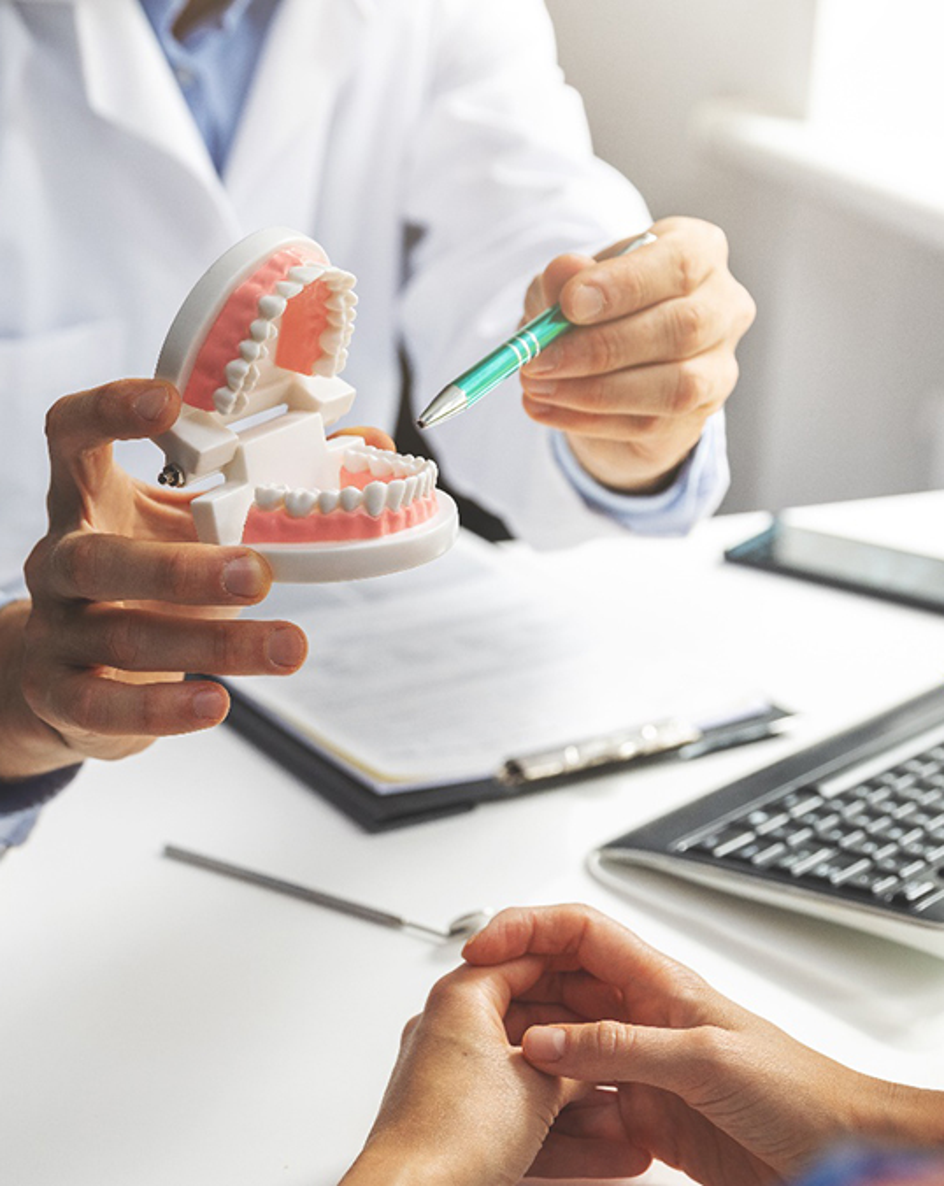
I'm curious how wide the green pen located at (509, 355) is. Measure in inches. About 0.4 inches
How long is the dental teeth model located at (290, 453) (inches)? About 4.1 inches
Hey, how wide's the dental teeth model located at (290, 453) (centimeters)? About 6.4 centimeters
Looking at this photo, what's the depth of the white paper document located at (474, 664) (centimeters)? About 98.0 centimeters
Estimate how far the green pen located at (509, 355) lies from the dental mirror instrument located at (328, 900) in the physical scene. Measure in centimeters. About 21.2 centimeters
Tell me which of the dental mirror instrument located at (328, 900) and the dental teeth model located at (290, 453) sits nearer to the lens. The dental teeth model
